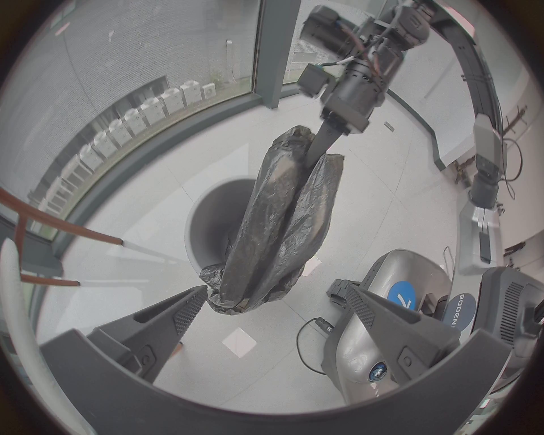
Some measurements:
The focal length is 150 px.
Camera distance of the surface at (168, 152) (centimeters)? 54.2 centimeters from the camera.
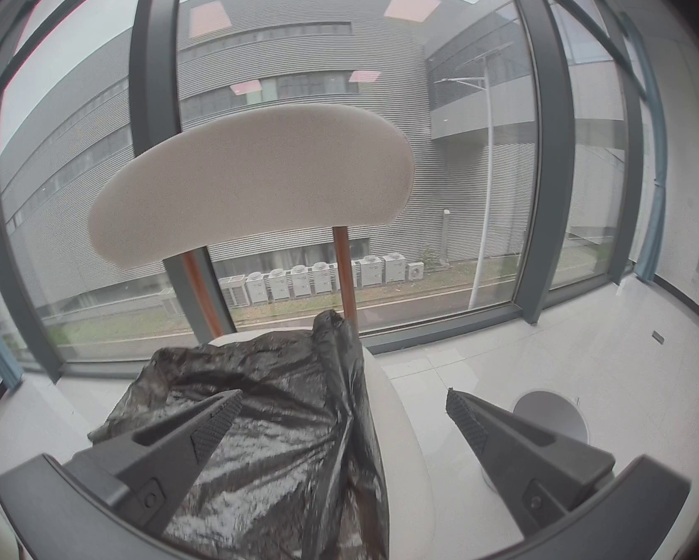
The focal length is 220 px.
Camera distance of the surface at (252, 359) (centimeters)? 25.7 centimeters from the camera.
